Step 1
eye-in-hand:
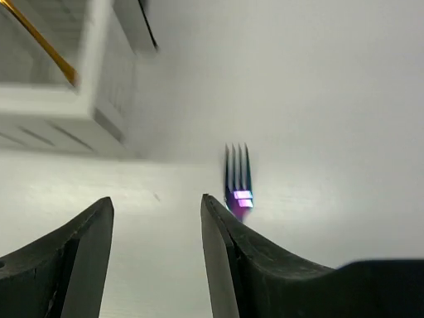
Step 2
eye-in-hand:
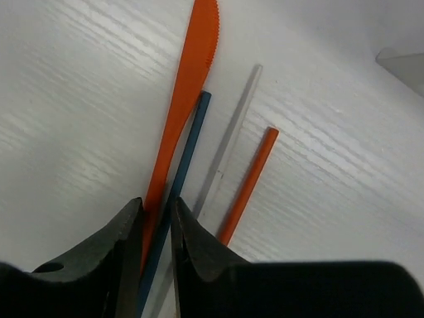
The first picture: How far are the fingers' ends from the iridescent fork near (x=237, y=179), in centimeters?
15.2
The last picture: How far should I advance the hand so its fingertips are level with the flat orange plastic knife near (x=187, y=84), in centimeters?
3.8
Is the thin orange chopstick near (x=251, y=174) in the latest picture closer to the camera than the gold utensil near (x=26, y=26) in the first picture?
Yes.
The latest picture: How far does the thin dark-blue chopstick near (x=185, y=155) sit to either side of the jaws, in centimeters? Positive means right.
1.3
